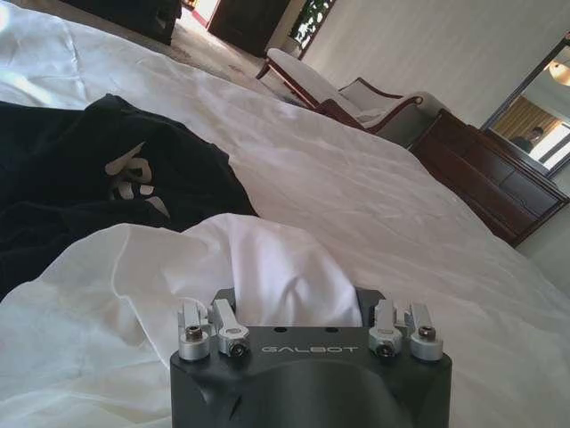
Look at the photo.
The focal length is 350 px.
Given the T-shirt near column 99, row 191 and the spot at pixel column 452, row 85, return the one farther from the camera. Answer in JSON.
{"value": "spot at pixel column 452, row 85"}
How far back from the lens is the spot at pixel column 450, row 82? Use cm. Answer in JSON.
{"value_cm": 331.7}
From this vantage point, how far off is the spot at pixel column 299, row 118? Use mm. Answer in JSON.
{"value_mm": 969}
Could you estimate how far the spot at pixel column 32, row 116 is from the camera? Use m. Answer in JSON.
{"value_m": 0.281}
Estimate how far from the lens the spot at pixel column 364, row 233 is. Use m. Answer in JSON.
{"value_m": 0.630}
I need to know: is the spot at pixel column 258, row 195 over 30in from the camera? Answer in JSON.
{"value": false}
